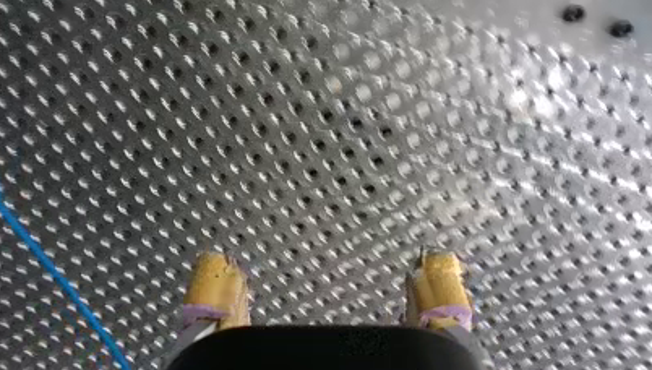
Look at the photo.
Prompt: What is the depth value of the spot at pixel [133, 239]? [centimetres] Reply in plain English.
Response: Seen from the camera, the spot at pixel [133, 239] lies at a depth of 35 cm.

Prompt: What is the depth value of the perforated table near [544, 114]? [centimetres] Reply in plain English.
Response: Seen from the camera, the perforated table near [544, 114] lies at a depth of 31 cm.

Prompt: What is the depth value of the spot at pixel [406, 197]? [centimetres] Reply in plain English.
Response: Seen from the camera, the spot at pixel [406, 197] lies at a depth of 33 cm.

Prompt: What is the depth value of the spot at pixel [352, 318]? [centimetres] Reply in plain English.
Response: Seen from the camera, the spot at pixel [352, 318] lies at a depth of 36 cm.

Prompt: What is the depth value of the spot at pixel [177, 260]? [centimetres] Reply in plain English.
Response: Seen from the camera, the spot at pixel [177, 260] lies at a depth of 35 cm.

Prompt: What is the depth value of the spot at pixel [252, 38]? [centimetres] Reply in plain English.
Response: Seen from the camera, the spot at pixel [252, 38] lies at a depth of 31 cm.

